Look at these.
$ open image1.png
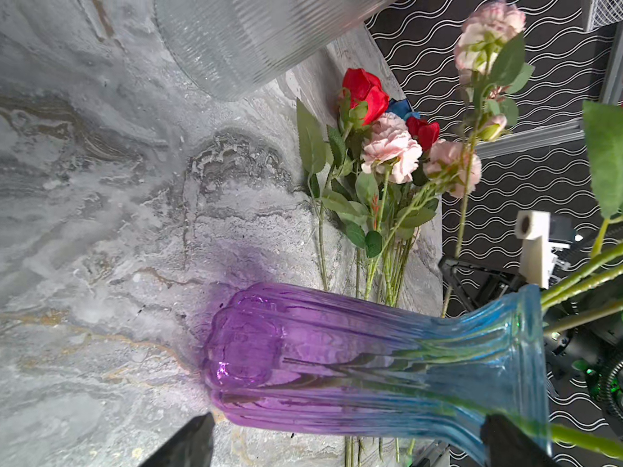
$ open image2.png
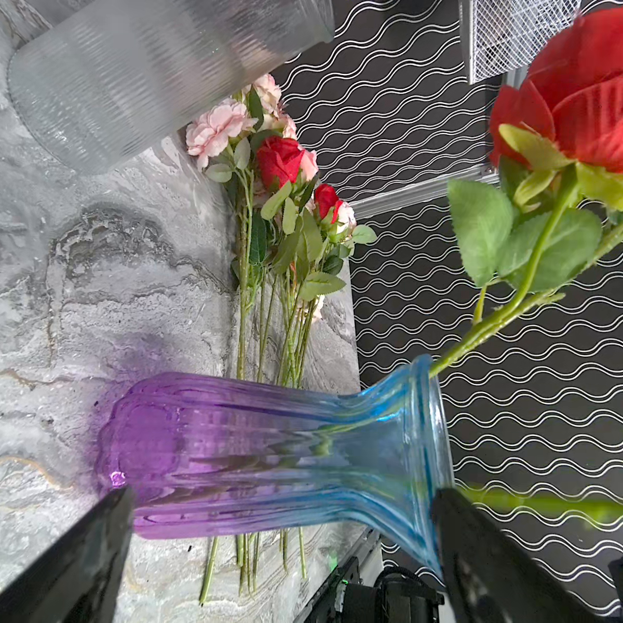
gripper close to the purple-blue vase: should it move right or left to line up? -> left
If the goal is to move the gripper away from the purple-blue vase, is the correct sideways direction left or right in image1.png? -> left
